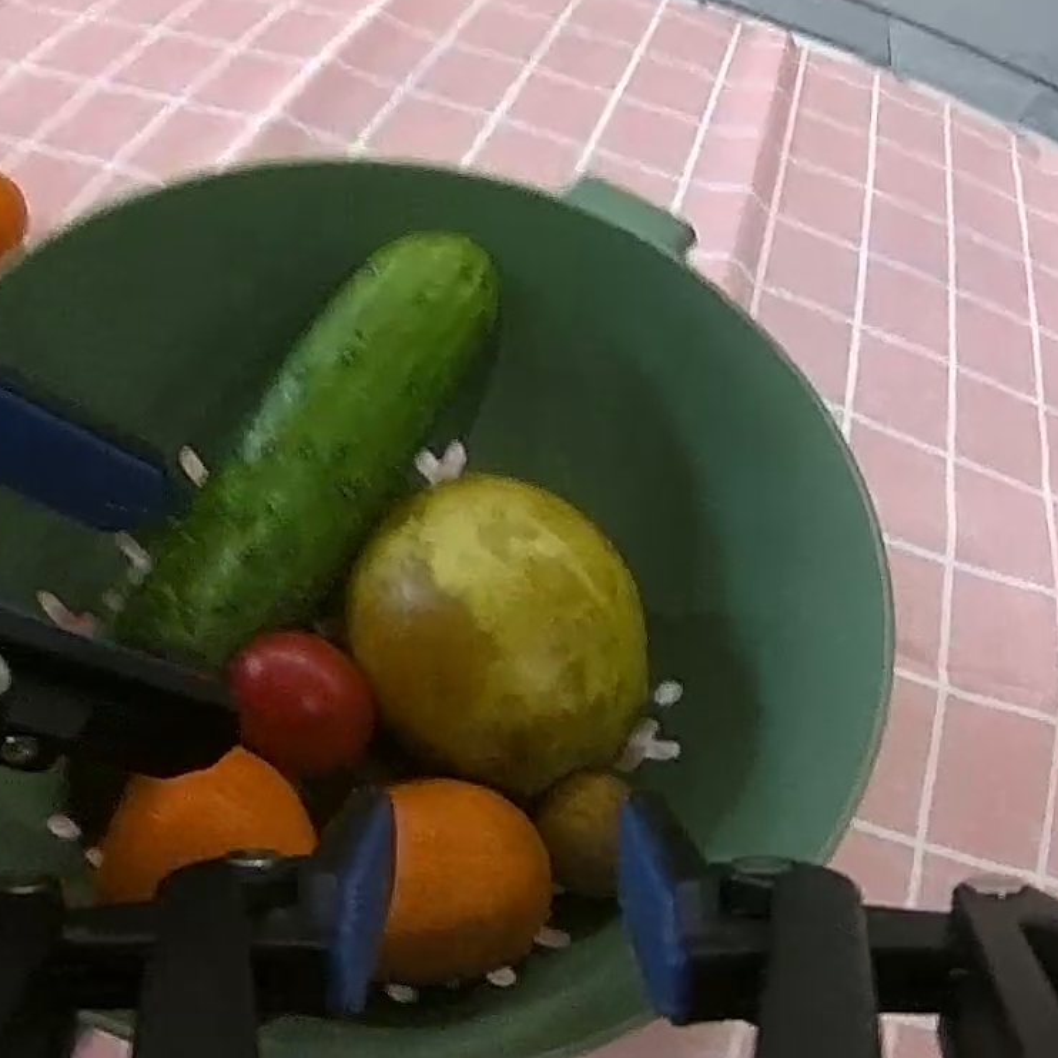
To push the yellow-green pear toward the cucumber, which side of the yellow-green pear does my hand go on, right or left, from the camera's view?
Right

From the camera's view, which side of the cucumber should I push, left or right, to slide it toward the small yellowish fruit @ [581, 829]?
Left

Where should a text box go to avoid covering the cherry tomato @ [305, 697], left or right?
Right

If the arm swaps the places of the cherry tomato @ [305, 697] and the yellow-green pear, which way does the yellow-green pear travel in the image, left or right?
Left

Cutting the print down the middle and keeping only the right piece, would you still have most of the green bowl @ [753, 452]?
Yes

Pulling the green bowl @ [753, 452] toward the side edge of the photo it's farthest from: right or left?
Left

